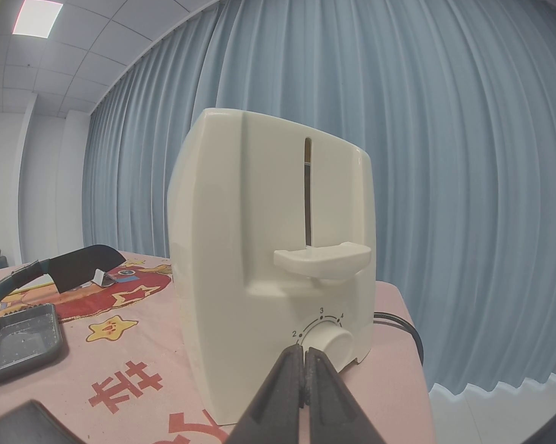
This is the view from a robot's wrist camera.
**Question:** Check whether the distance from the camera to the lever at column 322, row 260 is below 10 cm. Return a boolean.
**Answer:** True

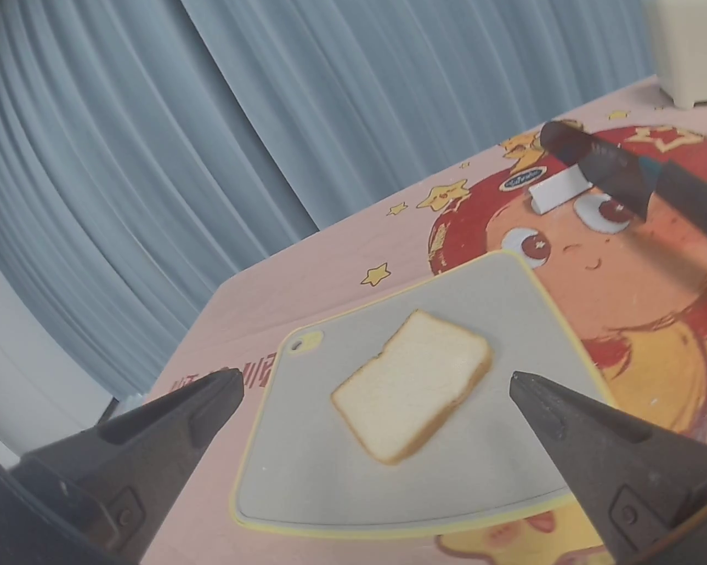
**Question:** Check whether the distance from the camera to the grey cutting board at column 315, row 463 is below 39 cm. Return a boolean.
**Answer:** True

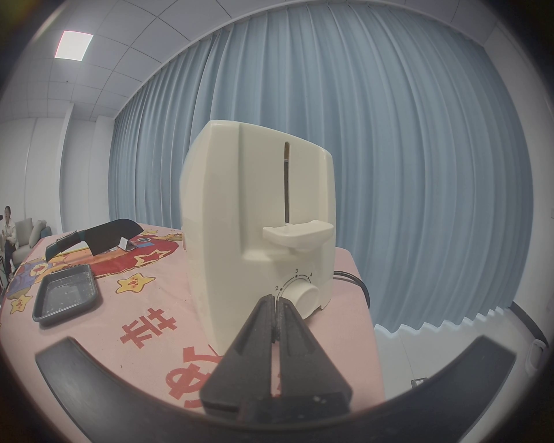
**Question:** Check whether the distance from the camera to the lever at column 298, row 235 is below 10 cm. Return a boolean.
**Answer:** True

